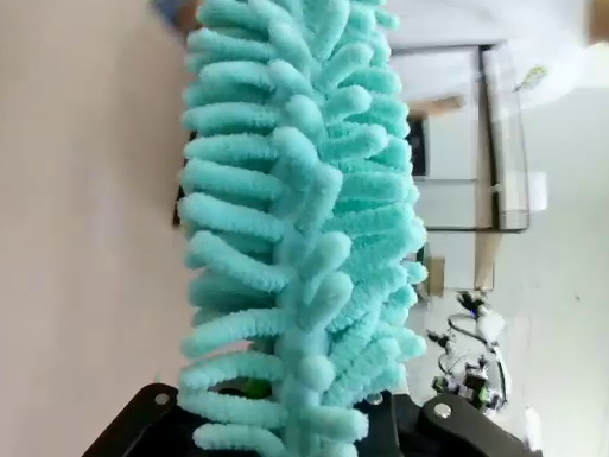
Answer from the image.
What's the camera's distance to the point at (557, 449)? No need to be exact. 310 cm
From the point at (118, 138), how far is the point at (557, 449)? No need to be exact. 426 cm
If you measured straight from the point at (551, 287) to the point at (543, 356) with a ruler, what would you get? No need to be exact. 68 cm
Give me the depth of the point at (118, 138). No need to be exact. 43 cm
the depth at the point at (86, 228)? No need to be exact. 38 cm
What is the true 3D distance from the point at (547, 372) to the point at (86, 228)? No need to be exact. 418 cm
